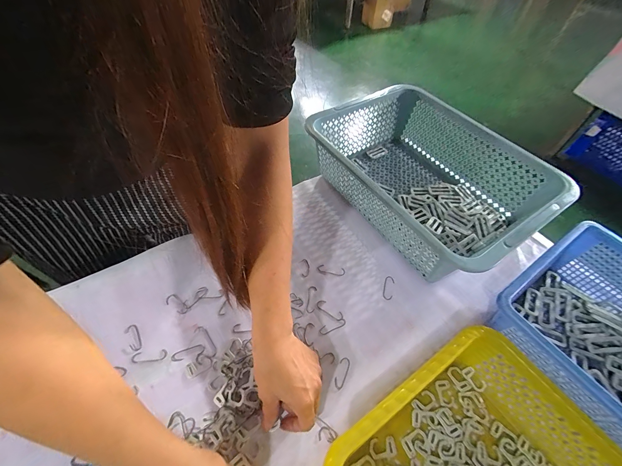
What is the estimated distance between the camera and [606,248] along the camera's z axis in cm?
40.7

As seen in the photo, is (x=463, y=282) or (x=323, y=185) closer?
(x=463, y=282)

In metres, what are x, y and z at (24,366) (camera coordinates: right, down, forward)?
(-0.198, 0.092, 0.192)

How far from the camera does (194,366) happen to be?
0.37 metres

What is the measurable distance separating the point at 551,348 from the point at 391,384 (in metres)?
0.19

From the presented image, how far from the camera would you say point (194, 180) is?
0.29m

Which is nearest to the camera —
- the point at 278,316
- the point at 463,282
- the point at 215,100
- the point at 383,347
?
the point at 215,100

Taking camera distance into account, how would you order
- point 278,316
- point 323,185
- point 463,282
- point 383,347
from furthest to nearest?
1. point 323,185
2. point 463,282
3. point 383,347
4. point 278,316

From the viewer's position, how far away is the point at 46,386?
0.20m

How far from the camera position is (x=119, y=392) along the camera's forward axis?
0.23 metres

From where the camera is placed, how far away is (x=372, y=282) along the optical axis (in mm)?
454

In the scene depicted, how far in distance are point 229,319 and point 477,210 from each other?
1.595ft

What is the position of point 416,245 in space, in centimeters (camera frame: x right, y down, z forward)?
(15.7, 1.9, 41.4)

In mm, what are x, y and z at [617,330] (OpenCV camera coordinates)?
(443, 140, 401)

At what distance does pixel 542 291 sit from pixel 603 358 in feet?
0.35

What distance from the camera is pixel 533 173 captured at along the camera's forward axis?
1.553 ft

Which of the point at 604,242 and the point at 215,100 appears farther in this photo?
the point at 604,242

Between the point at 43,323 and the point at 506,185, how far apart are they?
661mm

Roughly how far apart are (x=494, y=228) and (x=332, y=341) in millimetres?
360

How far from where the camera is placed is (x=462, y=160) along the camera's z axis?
564 millimetres

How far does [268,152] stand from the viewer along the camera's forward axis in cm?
27.8

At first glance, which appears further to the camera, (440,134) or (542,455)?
(440,134)

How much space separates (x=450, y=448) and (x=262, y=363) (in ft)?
0.80
